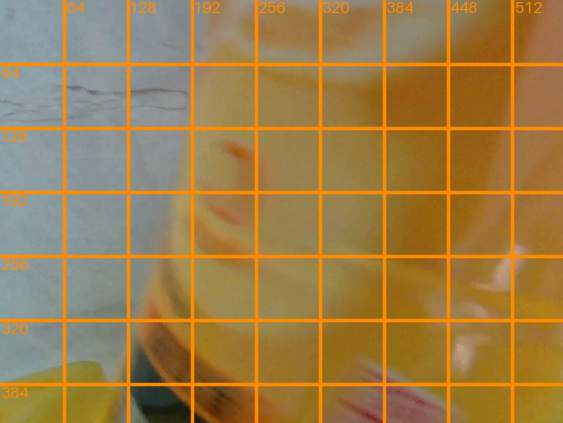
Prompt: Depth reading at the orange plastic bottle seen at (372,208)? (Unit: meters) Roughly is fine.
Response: 0.09 m

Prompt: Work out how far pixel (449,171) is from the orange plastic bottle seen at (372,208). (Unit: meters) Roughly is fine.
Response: 0.02 m

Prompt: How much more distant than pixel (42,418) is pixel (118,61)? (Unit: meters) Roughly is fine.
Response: 0.02 m

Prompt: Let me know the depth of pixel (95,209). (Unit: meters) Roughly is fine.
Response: 0.09 m

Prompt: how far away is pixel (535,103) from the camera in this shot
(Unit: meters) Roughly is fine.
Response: 0.09 m

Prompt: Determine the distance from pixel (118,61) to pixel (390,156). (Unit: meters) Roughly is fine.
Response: 0.06 m

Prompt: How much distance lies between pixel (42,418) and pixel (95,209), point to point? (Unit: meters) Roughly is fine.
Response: 0.04 m

